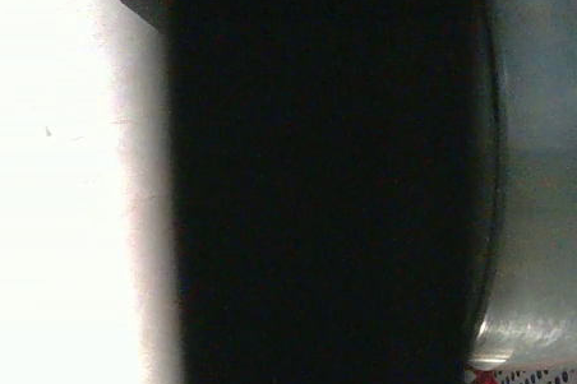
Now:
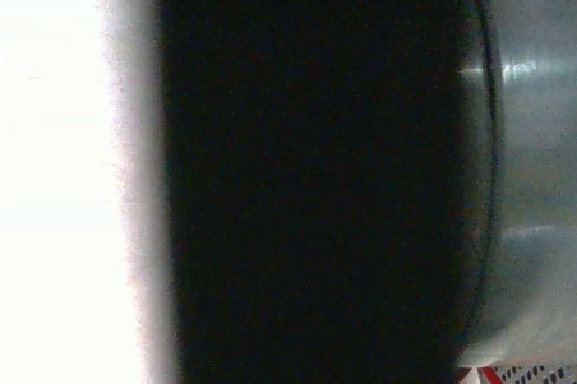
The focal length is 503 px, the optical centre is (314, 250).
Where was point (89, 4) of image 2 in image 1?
[103, 48]
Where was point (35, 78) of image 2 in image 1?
[82, 133]
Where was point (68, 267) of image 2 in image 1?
[157, 294]
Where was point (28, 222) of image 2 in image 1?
[116, 263]
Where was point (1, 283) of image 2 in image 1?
[112, 321]
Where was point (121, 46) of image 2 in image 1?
[139, 77]
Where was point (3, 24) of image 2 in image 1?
[45, 95]
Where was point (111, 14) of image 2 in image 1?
[122, 51]
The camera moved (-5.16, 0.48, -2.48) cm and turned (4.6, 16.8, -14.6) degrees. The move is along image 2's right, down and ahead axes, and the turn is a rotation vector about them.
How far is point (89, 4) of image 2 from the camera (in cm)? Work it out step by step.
Same point in image 1: (103, 48)
Lens distortion: small
With the camera's turn undone = (103, 48) rotated by (-4.6, -16.8, 14.6) degrees = (-21, -9)
Shift in x = -21 - 89 = -110 px
Pixels from centre = -21 - 314 = -335 px
Depth = (focal length * move right - pixels from centre * move ahead) / shift = (503 * (-5.16) - (-335) * (-2.48)) / (-110) = (-2595.48 - 830.8) / (-110) = -3426.28 / (-110) = 31.1 cm
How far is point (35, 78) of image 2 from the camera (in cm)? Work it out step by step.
Same point in image 1: (82, 133)
Lens distortion: small
With the camera's turn undone = (82, 133) rotated by (-4.6, -16.8, 14.6) degrees = (-79, 72)
Shift in x = -79 - 35 = -114 px
Pixels from centre = -79 - 314 = -393 px
Depth = (focal length * move right - pixels from centre * move ahead) / shift = (503 * (-5.16) - (-393) * (-2.48)) / (-114) = (-2595.48 - 974.64) / (-114) = -3570.12 / (-114) = 31.3 cm
